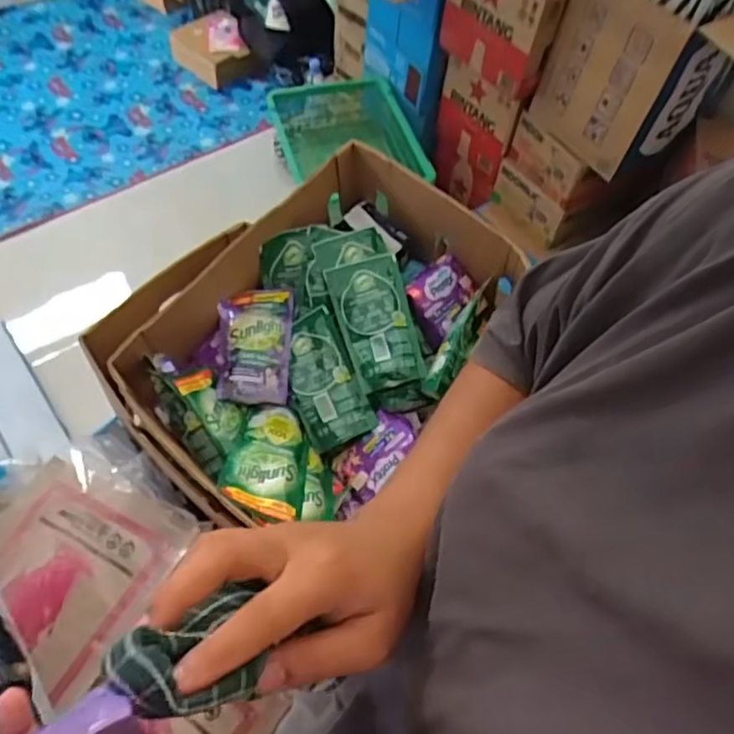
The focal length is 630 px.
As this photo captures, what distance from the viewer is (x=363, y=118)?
1.835m

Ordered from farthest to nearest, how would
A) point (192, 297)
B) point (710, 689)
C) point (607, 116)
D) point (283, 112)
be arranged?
point (283, 112) > point (607, 116) > point (192, 297) > point (710, 689)

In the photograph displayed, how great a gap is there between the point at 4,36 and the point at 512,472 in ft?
9.192

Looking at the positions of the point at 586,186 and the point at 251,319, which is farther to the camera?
the point at 586,186

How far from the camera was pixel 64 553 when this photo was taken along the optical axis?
2.514 ft

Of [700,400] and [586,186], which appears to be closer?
[700,400]

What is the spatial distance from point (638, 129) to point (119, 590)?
127.2 centimetres

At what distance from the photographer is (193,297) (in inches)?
28.49

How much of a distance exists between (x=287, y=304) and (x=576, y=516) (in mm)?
552

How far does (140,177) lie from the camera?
200.8 centimetres

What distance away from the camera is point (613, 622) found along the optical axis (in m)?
0.227

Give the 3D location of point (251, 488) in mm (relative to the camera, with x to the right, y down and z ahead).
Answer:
(-113, 120, 619)

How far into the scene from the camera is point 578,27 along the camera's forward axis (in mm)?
1285

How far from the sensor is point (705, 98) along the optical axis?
1.346 m

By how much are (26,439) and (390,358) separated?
0.969m

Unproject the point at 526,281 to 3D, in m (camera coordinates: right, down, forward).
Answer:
(0.111, -0.060, 0.438)

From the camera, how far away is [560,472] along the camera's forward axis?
275 millimetres

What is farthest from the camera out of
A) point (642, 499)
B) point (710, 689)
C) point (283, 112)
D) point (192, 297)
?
point (283, 112)

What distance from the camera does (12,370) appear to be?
141.0cm

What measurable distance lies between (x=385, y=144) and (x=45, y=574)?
57.38 inches

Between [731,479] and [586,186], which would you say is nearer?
[731,479]

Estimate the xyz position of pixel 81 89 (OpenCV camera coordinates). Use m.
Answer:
(-1.003, -0.977, 2.209)

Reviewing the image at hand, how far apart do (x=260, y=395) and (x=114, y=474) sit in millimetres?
256
